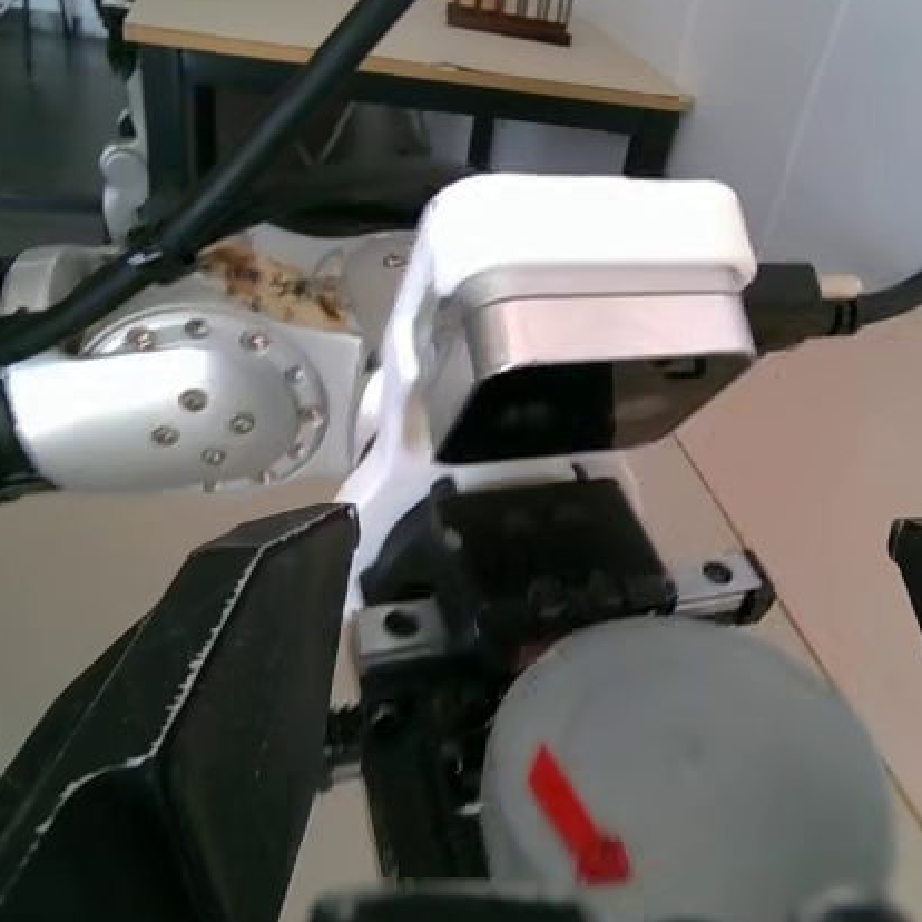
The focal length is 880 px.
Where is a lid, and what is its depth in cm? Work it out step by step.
Pixel: (671, 773)
Endpoints: (482, 776), (891, 799)
Size in the image = √((891 - 482)² + (799 - 776)²) = 410 px
True size ≈ 4.8 cm
Depth = focal length · true size / size in the image = 880 · 4.8 / 410 = 10.3 cm
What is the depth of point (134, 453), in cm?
20.0
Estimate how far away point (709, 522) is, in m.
0.510
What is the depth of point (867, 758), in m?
0.105
